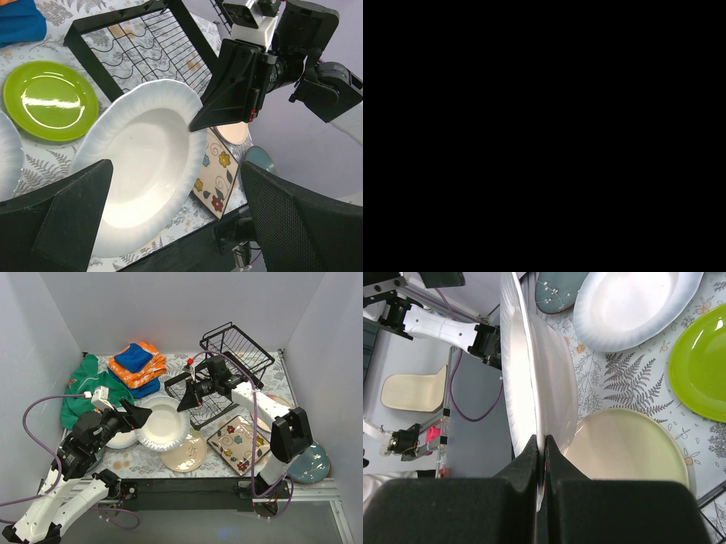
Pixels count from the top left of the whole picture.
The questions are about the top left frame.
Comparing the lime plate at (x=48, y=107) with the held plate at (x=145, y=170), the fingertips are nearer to the held plate.
